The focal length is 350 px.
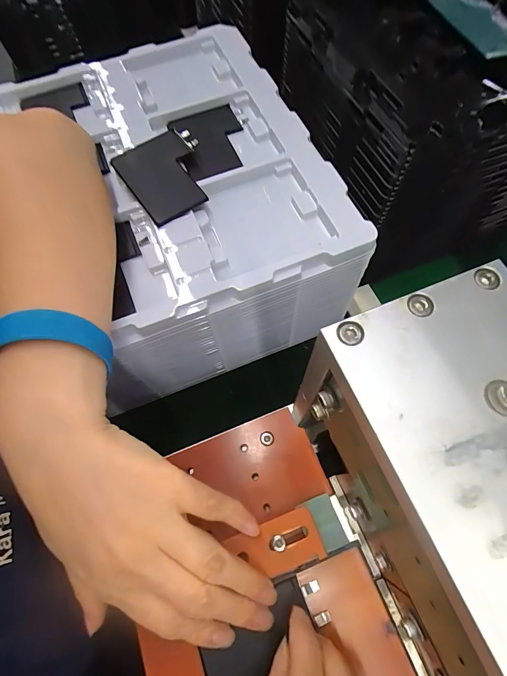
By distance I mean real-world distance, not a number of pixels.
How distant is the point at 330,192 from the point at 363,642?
0.984 feet

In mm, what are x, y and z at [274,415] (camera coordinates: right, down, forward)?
(15, 55, 251)

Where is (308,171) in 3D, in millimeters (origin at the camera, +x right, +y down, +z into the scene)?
(46, -139, 294)

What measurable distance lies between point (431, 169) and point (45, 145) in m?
0.285

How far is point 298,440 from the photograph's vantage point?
0.242m

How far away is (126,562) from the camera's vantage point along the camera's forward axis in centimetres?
16.9

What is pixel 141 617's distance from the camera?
0.177 meters

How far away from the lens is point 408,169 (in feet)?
0.900

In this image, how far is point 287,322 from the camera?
328 mm

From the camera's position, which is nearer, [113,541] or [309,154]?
[113,541]

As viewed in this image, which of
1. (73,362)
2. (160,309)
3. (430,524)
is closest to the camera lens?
(430,524)

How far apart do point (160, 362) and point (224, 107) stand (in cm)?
25.1

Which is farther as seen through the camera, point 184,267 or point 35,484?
point 184,267

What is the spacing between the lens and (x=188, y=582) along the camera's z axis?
0.177 m

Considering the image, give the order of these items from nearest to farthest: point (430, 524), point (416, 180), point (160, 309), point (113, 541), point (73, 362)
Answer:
point (430, 524) → point (113, 541) → point (73, 362) → point (160, 309) → point (416, 180)

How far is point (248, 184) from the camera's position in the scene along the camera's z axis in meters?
0.302

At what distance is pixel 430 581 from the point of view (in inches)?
5.20

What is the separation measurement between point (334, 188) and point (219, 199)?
0.096 meters

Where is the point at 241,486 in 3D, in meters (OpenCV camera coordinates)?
(-0.008, 0.099, 0.235)

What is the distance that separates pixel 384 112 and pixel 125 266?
230 mm

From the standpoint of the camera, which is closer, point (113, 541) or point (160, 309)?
point (113, 541)

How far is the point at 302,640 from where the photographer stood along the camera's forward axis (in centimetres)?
17.5

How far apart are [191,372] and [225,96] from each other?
265mm
